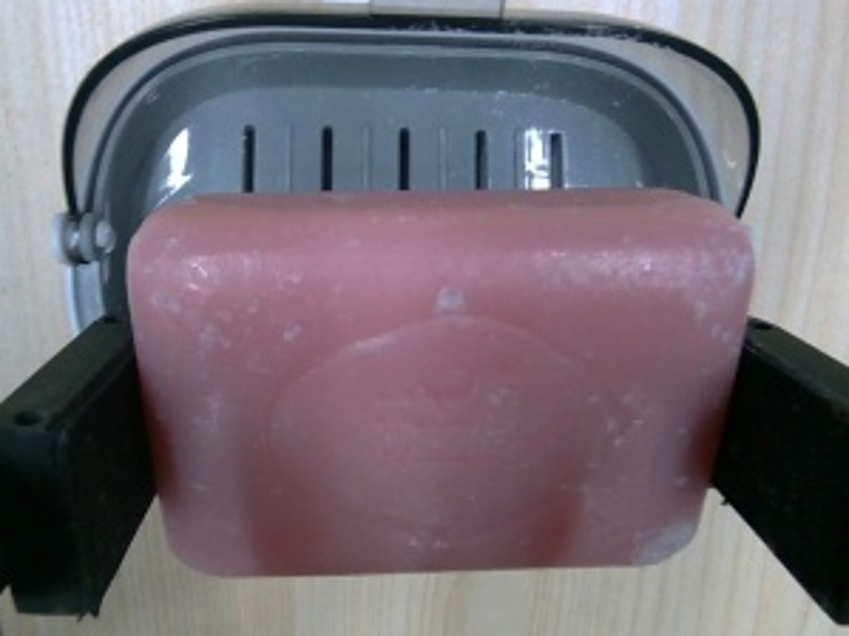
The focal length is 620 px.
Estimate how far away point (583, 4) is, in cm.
15.3
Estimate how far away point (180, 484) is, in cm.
8.2
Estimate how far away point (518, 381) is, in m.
0.08
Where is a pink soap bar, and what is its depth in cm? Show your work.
Pixel: (435, 362)
Endpoints: (145, 388), (733, 374)
Size in pixels = sqrt((733 - 145)^2 + (388 - 374)^2) = 588 px
Real size: about 7.5 cm
Depth = focal length * real size / size in pixels = 620 * 7.5 / 588 = 7.9 cm
